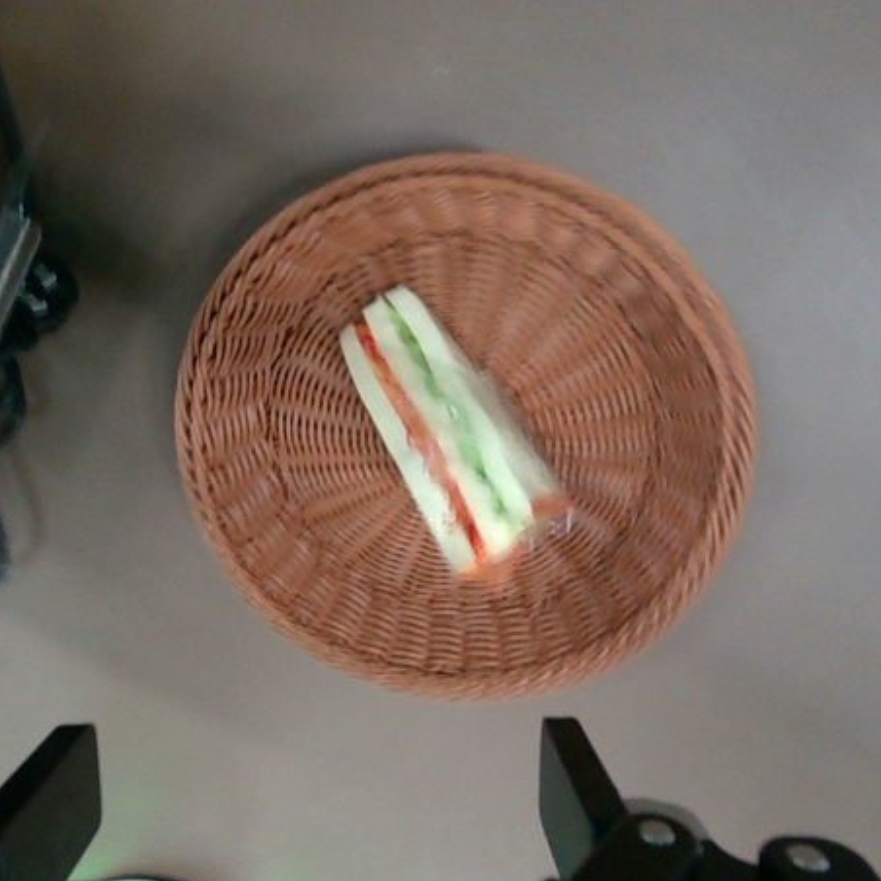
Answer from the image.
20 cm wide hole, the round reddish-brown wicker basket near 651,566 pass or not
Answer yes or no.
no
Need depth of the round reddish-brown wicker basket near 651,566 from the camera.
That's 16.3 in.
